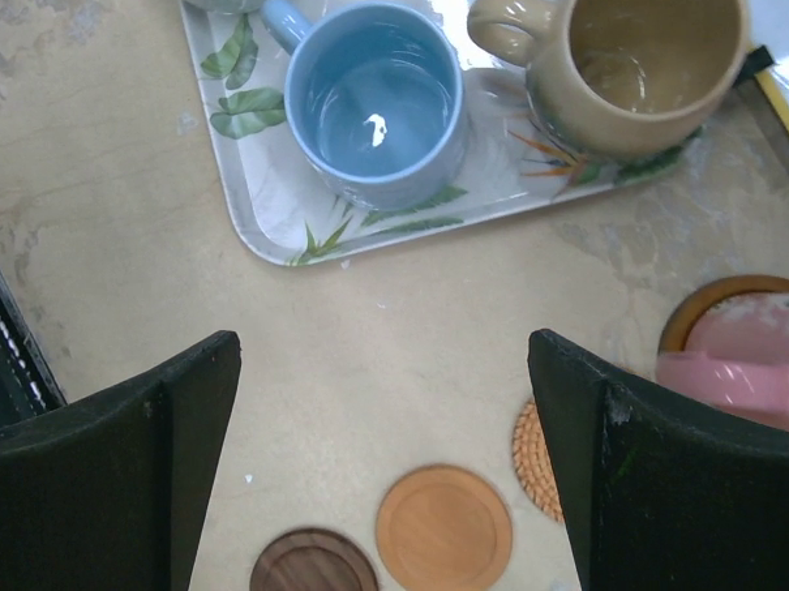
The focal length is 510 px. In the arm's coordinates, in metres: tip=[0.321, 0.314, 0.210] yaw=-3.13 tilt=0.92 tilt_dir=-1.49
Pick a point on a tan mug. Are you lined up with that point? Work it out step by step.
Tan mug: at (634, 56)
Spot straight below the gripper: (412, 314)
Error right in the image ≈ 0.135 m
Error up in the image ≈ 0.154 m
Image right, in the arm's axes = (cos(yaw), sin(yaw)) = (cos(-3.13), sin(-3.13)) = (-1.000, -0.012)
Image up, in the arm's axes = (-sin(yaw), cos(yaw)) = (0.012, -1.000)
Move = error right × image right + error up × image up = 0.135 × (-1.000, -0.012) + 0.154 × (0.012, -1.000) = (-0.133, -0.156) m
New position = tip + move = (0.321, 0.314) + (-0.133, -0.156) = (0.188, 0.158) m
Distance to move = √((-0.133)² + (-0.156)²) = 0.205 m
Lined up (within 0.02 m)? 0.205 ≥ 0.02, so no
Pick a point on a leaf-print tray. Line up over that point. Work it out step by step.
Leaf-print tray: at (287, 215)
Spot straight below the gripper: (412, 314)
Error right in the image ≈ -0.083 m
Error up in the image ≈ 0.067 m
Image right, in the arm's axes = (cos(yaw), sin(yaw)) = (cos(-3.13), sin(-3.13)) = (-1.000, -0.012)
Image up, in the arm's axes = (-sin(yaw), cos(yaw)) = (0.012, -1.000)
Move = error right × image right + error up × image up = -0.083 × (-1.000, -0.012) + 0.067 × (0.012, -1.000) = (0.084, -0.066) m
New position = tip + move = (0.321, 0.314) + (0.084, -0.066) = (0.405, 0.248) m
Distance to move = √(0.084² + (-0.066)²) = 0.107 m
Lined up to begin with (within 0.02 m)? 0.107 ≥ 0.02, so no
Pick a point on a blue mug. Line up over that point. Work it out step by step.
Blue mug: at (376, 114)
Spot straight below the gripper: (412, 314)
Error right in the image ≈ -0.021 m
Error up in the image ≈ 0.130 m
Image right, in the arm's axes = (cos(yaw), sin(yaw)) = (cos(-3.13), sin(-3.13)) = (-1.000, -0.012)
Image up, in the arm's axes = (-sin(yaw), cos(yaw)) = (0.012, -1.000)
Move = error right × image right + error up × image up = -0.021 × (-1.000, -0.012) + 0.130 × (0.012, -1.000) = (0.023, -0.130) m
New position = tip + move = (0.321, 0.314) + (0.023, -0.130) = (0.344, 0.184) m
Distance to move = √(0.023² + (-0.130)²) = 0.132 m
Lined up to begin with (within 0.02 m)? 0.132 ≥ 0.02, so no
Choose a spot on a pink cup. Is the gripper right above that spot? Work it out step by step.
Pink cup: at (757, 392)
Spot straight below the gripper: (412, 314)
Error right in the image ≈ 0.149 m
Error up in the image ≈ -0.028 m
Image right, in the arm's axes = (cos(yaw), sin(yaw)) = (cos(-3.13), sin(-3.13)) = (-1.000, -0.012)
Image up, in the arm's axes = (-sin(yaw), cos(yaw)) = (0.012, -1.000)
Move = error right × image right + error up × image up = 0.149 × (-1.000, -0.012) + (-0.028) × (0.012, -1.000) = (-0.149, 0.026) m
New position = tip + move = (0.321, 0.314) + (-0.149, 0.026) = (0.172, 0.340) m
Distance to move = √((-0.149)² + 0.026²) = 0.151 m
Lined up (within 0.02 m)? 0.151 ≥ 0.02, so no
